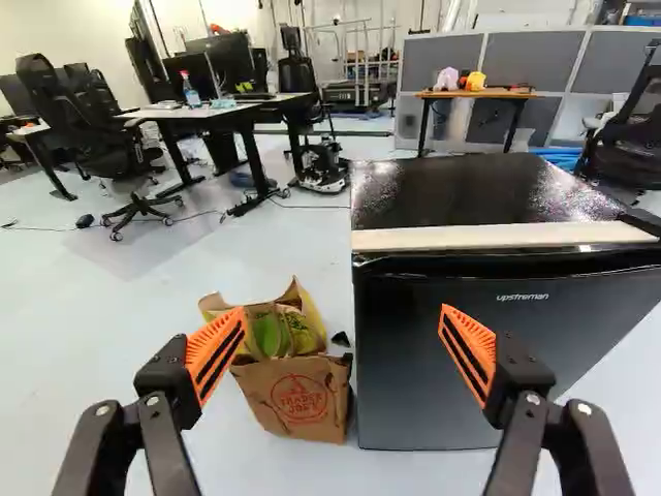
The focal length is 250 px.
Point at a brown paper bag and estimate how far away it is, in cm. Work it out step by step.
Location: (300, 397)
Endpoints: (244, 395), (348, 399)
Size in the image = √((348 − 244)² + (399 − 395)²) = 104 px
Actual size ≈ 32.5 cm
Depth = focal length × actual size / size in the image = 250 × 32.5 / 104 = 78.1 cm
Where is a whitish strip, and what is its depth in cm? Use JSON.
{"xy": [496, 237], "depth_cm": 33.8}
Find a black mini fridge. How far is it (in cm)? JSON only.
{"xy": [408, 362], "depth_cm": 44.1}
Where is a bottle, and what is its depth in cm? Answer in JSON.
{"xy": [191, 95], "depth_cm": 186.1}
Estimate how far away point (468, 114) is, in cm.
274.6
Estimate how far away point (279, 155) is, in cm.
348.2
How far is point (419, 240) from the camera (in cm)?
34.4
